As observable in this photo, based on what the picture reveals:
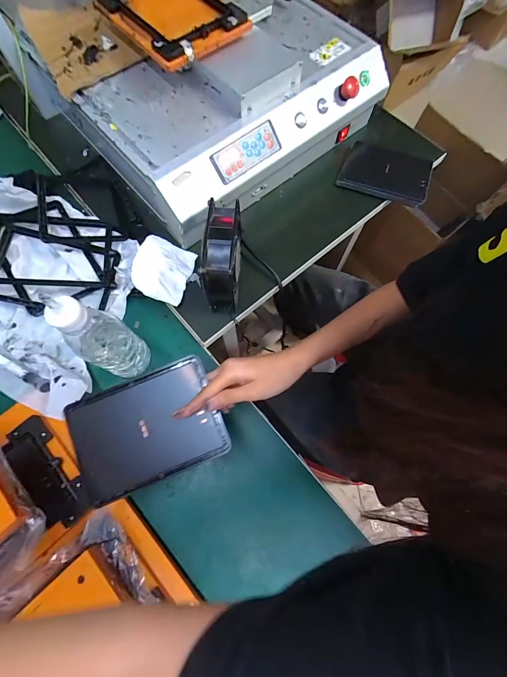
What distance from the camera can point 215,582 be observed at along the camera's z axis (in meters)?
0.361

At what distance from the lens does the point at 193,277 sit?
48.3cm

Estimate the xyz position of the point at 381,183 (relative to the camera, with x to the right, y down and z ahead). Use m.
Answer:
(0.232, -0.281, 0.536)

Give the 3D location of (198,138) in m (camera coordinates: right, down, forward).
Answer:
(-0.078, -0.287, 0.426)

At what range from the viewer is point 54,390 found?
38.0 cm

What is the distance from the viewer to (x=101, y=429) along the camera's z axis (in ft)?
1.173

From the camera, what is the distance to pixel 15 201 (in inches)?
17.81

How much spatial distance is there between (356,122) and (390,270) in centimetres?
50.9

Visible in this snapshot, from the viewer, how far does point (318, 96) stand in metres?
0.466

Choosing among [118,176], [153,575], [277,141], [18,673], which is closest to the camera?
[18,673]

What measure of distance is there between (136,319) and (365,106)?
531 millimetres

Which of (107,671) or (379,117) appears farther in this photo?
(379,117)

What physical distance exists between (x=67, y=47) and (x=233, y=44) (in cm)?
27.7

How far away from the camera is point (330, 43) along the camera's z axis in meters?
0.485

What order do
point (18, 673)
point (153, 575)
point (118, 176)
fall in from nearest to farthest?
1. point (18, 673)
2. point (153, 575)
3. point (118, 176)

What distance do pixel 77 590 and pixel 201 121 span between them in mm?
603

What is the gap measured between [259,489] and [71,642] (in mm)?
297

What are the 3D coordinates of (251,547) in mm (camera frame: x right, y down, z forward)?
(-2, 274, 387)

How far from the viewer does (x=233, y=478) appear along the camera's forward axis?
41.3 centimetres

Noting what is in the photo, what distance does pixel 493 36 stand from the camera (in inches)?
61.08

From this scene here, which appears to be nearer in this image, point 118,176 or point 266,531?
point 266,531

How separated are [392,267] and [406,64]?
107.5cm

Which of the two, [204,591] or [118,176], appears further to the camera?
[118,176]
